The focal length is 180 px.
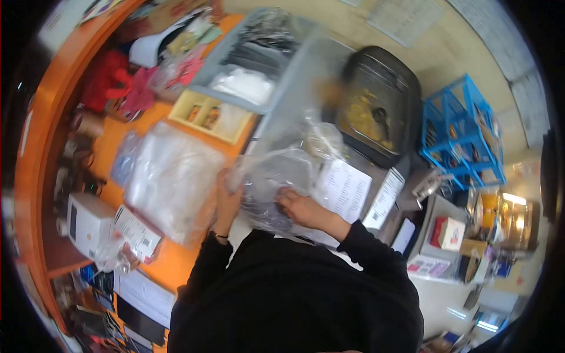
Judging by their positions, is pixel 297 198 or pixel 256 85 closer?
pixel 297 198

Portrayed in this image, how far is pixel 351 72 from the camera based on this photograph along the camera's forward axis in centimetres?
56.2

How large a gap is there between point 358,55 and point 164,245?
988 mm

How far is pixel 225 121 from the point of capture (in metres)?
0.471

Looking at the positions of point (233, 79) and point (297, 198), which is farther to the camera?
point (233, 79)

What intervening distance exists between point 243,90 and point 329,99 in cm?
27.4

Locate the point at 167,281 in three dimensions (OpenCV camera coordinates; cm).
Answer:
(-35.8, 34.2, 43.1)

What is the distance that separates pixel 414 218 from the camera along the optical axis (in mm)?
521

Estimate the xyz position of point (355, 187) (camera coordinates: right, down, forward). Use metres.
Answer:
(0.233, 0.036, 0.521)

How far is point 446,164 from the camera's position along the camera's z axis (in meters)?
0.543

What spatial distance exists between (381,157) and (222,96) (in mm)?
529

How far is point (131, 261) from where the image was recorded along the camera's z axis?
383mm

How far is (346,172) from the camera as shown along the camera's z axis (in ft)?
1.696

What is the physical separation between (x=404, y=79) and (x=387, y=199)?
1.513 ft

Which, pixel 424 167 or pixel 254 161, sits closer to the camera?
pixel 254 161

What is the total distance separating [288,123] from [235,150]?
0.180 meters

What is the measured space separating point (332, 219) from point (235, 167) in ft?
0.824

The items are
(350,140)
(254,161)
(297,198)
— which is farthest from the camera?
(350,140)

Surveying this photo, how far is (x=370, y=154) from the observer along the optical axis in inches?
21.35

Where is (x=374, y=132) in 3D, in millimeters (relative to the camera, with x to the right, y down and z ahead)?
(322, -143, 542)

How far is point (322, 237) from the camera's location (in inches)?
19.98

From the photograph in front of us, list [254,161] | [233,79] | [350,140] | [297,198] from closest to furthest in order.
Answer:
1. [297,198]
2. [254,161]
3. [233,79]
4. [350,140]

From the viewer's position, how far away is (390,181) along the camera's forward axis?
21.45 inches
